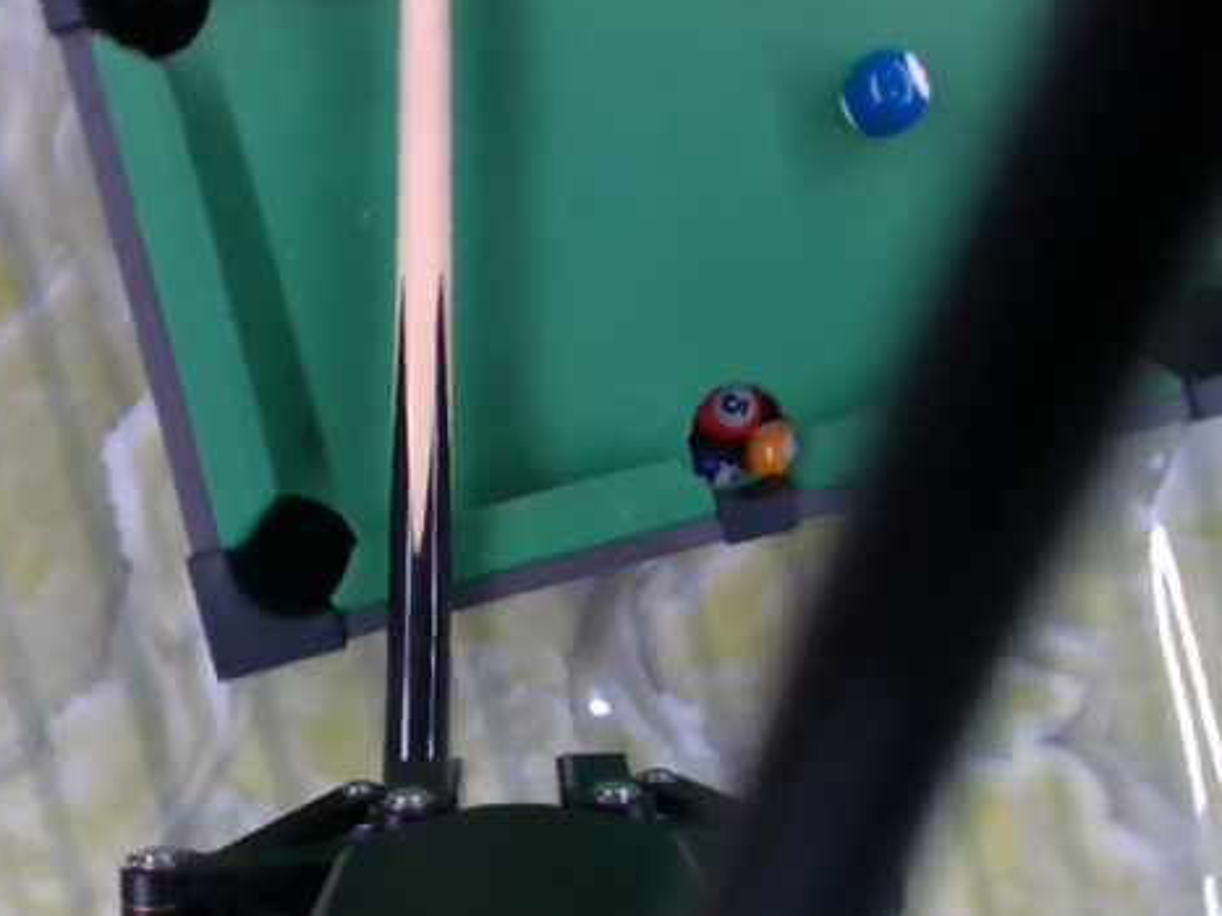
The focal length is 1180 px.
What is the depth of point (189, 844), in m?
0.428
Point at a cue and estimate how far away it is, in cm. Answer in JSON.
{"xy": [419, 514], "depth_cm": 34.1}
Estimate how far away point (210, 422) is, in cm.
34.9
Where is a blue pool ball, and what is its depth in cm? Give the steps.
Position in the image: (885, 92)
Opposite edges: (866, 56), (902, 129)
Span in the image = √((902 − 866)² + (129 − 56)²) = 81 px
Real span ≈ 2.4 cm
Distance = focal length × real span / span in the image = 1180 × 2.4 / 81 = 35.0 cm
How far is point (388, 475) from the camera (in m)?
0.373
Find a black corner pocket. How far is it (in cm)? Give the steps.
Position in the image: (291, 558)
Opposite edges: (250, 539), (342, 576)
Span in the image = √((342 − 250)² + (576 − 539)²) = 99 px
Real span ≈ 3.0 cm
Distance = focal length × real span / span in the image = 1180 × 3.0 / 99 = 35.8 cm
